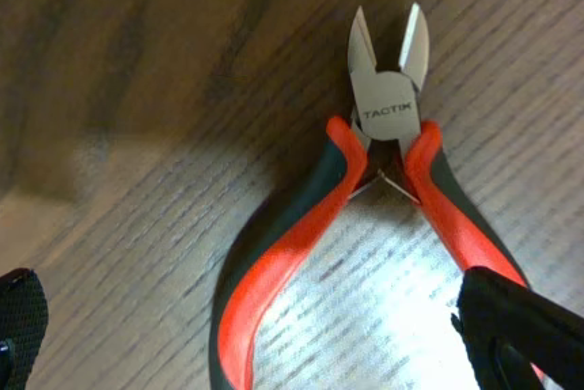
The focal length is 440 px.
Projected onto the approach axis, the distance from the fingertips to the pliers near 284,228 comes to 1.4 cm.
